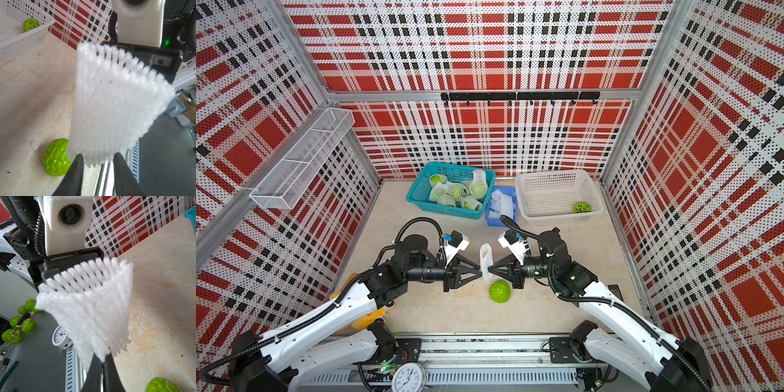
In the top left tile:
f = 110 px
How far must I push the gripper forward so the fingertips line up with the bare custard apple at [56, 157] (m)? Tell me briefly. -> Looks like 0.091 m.
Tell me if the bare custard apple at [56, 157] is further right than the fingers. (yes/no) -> no
